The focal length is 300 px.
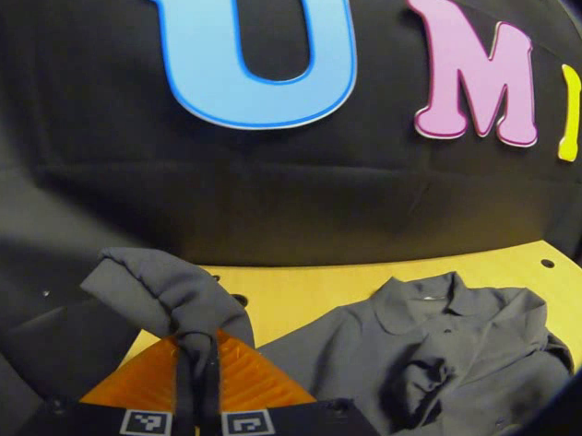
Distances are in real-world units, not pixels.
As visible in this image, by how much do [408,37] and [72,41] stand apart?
21.26 inches

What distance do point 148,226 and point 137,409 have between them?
0.507 m

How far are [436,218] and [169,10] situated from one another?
2.074ft

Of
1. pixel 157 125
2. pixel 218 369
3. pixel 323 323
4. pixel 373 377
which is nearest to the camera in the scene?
pixel 218 369

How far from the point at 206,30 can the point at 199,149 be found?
21.2cm

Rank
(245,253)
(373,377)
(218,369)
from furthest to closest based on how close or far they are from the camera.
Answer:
(245,253) → (373,377) → (218,369)

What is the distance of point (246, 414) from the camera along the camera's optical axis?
0.238 ft

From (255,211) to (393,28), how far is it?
1.427 feet

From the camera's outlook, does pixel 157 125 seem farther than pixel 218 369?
Yes

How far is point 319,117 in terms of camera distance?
1.387ft

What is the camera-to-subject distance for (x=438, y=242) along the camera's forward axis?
614 millimetres

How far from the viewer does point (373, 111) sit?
0.433 m

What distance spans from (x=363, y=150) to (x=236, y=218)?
0.262 metres

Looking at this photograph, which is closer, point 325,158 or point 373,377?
point 373,377

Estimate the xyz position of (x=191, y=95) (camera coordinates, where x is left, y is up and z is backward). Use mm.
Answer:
(134, 203, -375)

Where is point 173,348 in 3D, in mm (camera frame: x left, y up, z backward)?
(49, -70, -117)

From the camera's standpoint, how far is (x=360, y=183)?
50.8 cm

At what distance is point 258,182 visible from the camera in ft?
1.602

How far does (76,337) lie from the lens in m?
0.461

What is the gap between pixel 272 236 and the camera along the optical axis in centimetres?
56.6

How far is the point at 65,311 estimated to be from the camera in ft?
1.468

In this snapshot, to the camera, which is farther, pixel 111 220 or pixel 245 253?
pixel 245 253

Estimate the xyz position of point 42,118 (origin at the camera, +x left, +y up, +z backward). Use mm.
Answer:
(409, 198, -343)
